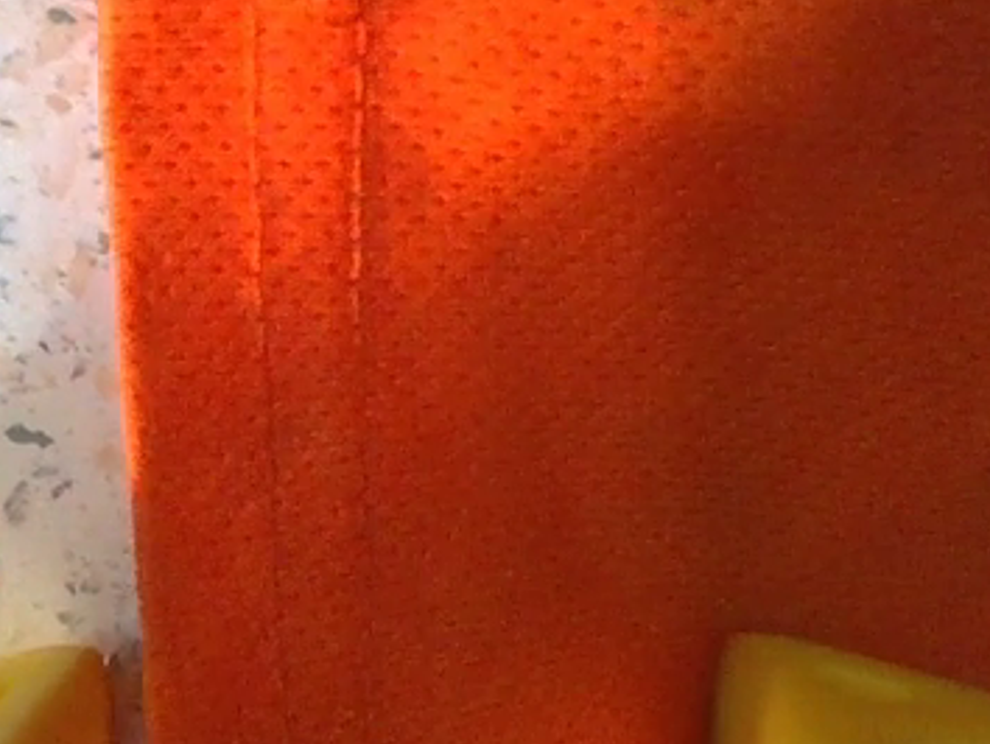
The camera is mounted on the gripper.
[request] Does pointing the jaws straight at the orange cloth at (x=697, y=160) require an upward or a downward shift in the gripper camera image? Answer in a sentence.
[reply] To aim directly at the orange cloth at (x=697, y=160), the end effector must shift, in its own camera frame, up.
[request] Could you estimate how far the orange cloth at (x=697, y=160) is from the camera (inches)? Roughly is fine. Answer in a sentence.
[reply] The camera's distance to the orange cloth at (x=697, y=160) comes out to 3 in.
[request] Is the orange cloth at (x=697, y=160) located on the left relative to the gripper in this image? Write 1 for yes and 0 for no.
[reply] 0
